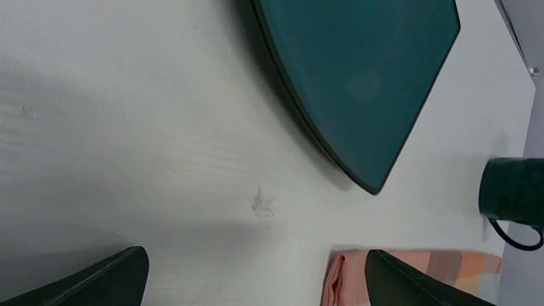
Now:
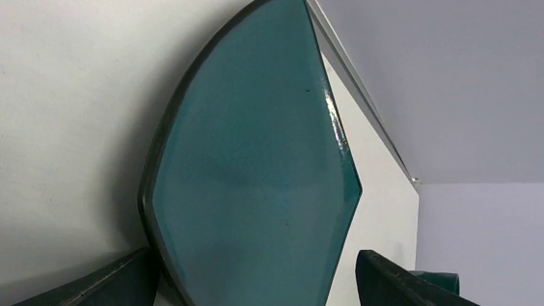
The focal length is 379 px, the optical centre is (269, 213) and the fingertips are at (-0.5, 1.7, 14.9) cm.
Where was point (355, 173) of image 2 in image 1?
[453, 4]
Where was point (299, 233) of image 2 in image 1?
[382, 52]
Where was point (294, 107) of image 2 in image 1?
out of view
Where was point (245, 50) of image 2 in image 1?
out of view
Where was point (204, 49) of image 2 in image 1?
out of view
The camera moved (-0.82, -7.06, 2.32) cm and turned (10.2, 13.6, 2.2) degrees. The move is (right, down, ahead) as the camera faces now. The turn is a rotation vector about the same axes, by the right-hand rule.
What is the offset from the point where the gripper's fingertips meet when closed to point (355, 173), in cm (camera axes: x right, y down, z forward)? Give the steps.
Same point in image 1: (453, 4)
Lens distortion: small
Without the rotation = (453, 4) rotated by (-10.2, -13.6, -2.2) degrees = (337, 92)
Parallax in y = 92 - 173 = -81 px
Pixels from centre = 92 - 213 = -121 px
Depth = (focal length · move down - pixels from centre · move ahead) / parallax = (379 · (-7.06) - (-121) · 2.32) / (-81) = (-2675.74 - (-280.72)) / (-81) = -2395.02 / (-81) = 29.6 cm
Right of the camera = (x - centre x) · depth / focal length = (355 - 269) · 29.6 / 379 = 6.7 cm
Down from the camera = (y - centre y) · depth / focal length = (173 - 213) · 29.6 / 379 = -3.1 cm
From the fingertips = (right, down, depth) - fingertips = (6.7, -3.1, 29.6) - (-0.5, 1.7, 14.9) = (7.2, -4.8, 14.7) cm
Would closing now pinch that exact spot? no
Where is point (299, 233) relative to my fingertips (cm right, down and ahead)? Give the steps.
Same point in image 1: (382, 52)
Lens distortion: small
Without the rotation = (382, 52) rotated by (-10.2, -13.6, -2.2) degrees = (281, 129)
Parallax in y = 129 - 233 = -104 px
Pixels from centre = 129 - 213 = -84 px
Depth = (focal length · move down - pixels from centre · move ahead) / parallax = (379 · (-7.06) - (-84) · 2.32) / (-104) = (-2675.74 - (-194.88)) / (-104) = -2480.86 / (-104) = 23.9 cm
Right of the camera = (x - centre x) · depth / focal length = (299 - 269) · 23.9 / 379 = 1.9 cm
Down from the camera = (y - centre y) · depth / focal length = (233 - 213) · 23.9 / 379 = 1.3 cm
From the fingertips = (right, down, depth) - fingertips = (1.9, 1.3, 23.9) - (-0.5, 1.7, 14.9) = (2.4, -0.4, 9.0) cm
Would closing now pinch that exact spot? no
